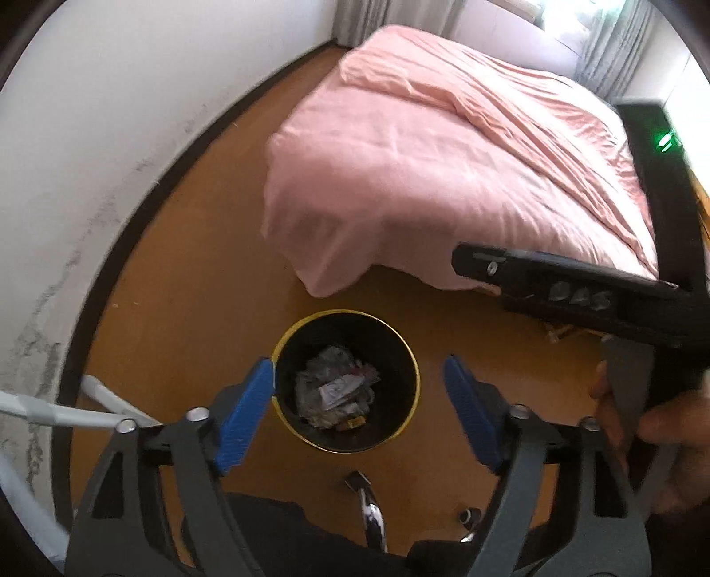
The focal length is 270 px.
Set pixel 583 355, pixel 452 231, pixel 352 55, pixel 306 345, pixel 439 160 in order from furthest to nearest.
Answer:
pixel 583 355
pixel 352 55
pixel 306 345
pixel 439 160
pixel 452 231

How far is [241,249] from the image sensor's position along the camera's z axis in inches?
29.45

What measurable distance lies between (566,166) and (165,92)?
1.324 meters

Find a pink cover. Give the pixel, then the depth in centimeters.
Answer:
(443,169), 40.8 centimeters

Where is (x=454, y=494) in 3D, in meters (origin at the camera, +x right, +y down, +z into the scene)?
(0.262, 0.552, 0.542)

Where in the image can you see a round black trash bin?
[284, 409]

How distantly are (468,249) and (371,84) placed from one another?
61.1cm

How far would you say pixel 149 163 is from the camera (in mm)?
633

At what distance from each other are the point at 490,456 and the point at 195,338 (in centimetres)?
71.6

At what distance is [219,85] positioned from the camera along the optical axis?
800mm

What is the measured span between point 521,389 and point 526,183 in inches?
23.81

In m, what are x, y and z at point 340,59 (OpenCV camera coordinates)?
(-0.132, -1.901, 1.665)

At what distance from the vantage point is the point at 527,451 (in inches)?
2.41

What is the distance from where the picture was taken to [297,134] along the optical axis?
388mm

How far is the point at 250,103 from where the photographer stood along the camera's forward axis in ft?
3.595

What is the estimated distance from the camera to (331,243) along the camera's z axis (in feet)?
1.358

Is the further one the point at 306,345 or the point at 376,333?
the point at 306,345

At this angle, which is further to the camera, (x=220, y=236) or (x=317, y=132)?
(x=220, y=236)

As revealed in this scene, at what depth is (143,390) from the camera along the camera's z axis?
1.698ft
